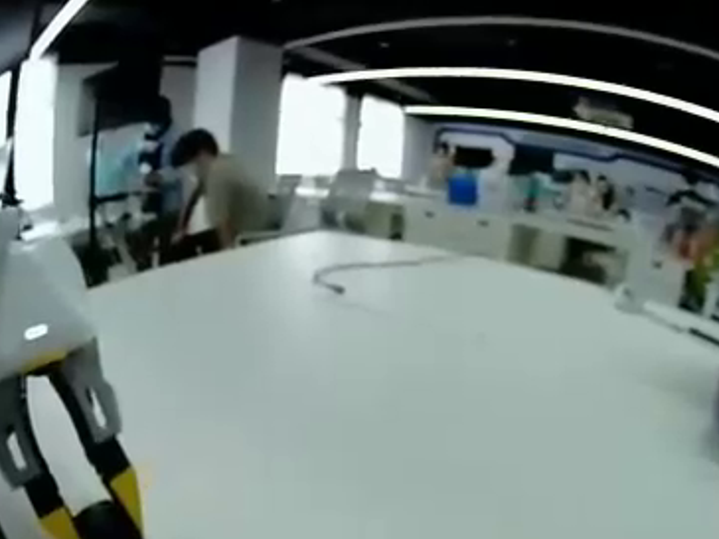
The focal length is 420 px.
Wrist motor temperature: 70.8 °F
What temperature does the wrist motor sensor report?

70.8 °F

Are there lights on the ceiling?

Yes, long curved-looking strips.

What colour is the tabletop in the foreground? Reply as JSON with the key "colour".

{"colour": "white"}

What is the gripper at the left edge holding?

Nothing that can be seen.

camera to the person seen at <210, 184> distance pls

214.8 cm

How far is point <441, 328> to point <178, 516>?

44.4 cm

